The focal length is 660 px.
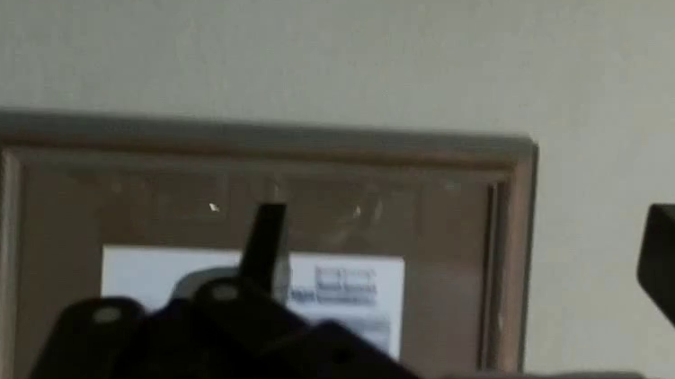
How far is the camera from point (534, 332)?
0.55 metres

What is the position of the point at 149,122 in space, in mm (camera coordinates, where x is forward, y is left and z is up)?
(519, 148, 53)

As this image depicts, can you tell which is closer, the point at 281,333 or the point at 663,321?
the point at 281,333

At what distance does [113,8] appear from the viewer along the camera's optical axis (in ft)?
1.70

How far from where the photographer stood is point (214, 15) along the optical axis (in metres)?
0.52

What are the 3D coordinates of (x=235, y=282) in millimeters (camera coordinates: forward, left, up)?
(119, 18, -17)

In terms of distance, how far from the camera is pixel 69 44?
51.7 cm

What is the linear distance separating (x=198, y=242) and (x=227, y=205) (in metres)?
0.04

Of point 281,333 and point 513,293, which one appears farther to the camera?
point 513,293

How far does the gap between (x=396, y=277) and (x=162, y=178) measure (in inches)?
7.90

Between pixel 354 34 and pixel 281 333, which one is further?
pixel 354 34

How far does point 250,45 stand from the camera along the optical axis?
521mm

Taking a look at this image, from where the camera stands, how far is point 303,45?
20.56 inches

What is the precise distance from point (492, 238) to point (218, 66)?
0.26 meters

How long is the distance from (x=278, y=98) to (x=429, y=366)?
0.806ft

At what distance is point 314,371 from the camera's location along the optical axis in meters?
0.09

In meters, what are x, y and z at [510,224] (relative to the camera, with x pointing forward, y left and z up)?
(0.531, -0.138, -0.027)

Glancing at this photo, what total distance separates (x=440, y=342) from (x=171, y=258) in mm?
224

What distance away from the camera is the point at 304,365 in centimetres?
9.1

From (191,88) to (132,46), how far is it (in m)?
0.06

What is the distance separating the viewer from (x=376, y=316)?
1.731 feet
